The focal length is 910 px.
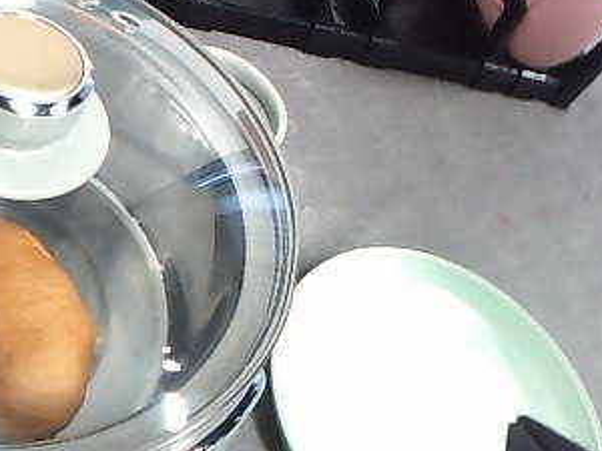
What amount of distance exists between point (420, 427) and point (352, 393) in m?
0.043

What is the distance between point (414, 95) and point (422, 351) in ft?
0.760

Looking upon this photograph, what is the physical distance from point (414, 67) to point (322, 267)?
0.818ft

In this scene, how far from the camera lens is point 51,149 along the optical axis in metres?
0.292

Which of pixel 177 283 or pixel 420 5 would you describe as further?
pixel 420 5

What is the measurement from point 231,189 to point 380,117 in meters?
0.303

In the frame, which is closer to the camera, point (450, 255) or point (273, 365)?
point (273, 365)

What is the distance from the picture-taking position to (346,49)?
689mm

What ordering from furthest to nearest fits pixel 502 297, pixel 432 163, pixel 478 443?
pixel 432 163 > pixel 502 297 > pixel 478 443

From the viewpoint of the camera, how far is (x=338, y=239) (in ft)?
1.913

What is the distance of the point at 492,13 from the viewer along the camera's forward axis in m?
0.734

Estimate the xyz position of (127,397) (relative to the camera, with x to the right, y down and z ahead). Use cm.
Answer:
(-7.6, 7.6, 39.3)

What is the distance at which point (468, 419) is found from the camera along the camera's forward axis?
0.539m

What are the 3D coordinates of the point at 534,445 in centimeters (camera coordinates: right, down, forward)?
(2.9, 2.7, 11.7)

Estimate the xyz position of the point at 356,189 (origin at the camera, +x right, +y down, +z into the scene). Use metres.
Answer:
(0.037, -0.024, 0.617)

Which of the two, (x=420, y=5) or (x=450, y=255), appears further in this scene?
(x=420, y=5)

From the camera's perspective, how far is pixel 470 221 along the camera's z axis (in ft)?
2.124

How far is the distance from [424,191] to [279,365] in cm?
20.5

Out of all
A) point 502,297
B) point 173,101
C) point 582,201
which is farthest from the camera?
point 582,201

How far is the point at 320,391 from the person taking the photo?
50.6cm

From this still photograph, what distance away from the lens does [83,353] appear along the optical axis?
1.138 ft

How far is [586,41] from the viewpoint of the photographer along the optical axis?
2.278ft

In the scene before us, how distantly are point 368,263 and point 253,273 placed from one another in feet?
0.650
